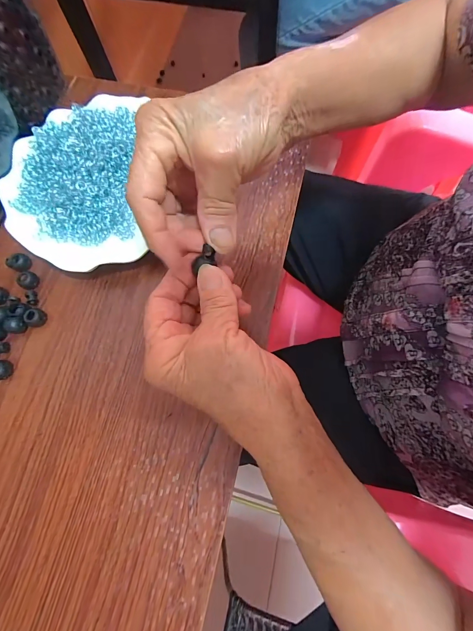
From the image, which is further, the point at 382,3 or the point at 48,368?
the point at 382,3

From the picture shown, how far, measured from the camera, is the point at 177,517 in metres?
0.219

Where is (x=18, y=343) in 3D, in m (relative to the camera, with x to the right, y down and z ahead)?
(-0.189, 0.023, 0.263)

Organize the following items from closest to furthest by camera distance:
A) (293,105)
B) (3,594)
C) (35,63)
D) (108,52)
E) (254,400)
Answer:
(254,400) → (293,105) → (3,594) → (35,63) → (108,52)

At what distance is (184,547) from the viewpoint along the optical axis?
0.701 feet

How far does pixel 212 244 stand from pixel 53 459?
0.204m

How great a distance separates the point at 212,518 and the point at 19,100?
407 millimetres

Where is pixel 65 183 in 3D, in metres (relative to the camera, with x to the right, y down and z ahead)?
(-0.152, -0.118, 0.263)

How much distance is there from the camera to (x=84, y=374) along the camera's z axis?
0.823 ft

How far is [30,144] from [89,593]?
0.377 m

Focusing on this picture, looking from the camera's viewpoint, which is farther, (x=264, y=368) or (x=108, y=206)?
(x=108, y=206)

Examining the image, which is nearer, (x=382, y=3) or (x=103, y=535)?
(x=103, y=535)

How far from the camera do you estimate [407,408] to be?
0.271 m

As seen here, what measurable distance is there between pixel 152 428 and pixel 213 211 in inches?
6.72

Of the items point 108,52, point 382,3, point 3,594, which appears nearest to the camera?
point 3,594

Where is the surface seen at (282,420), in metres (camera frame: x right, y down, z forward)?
(0.024, 0.052, 0.149)

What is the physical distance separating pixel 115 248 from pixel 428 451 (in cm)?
33.3

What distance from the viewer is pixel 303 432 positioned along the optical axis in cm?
15.6

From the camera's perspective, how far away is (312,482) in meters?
0.153

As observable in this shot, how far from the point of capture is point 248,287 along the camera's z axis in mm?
265

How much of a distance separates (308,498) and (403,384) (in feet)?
0.540

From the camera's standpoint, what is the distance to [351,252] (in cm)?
39.8

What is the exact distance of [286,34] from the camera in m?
0.479
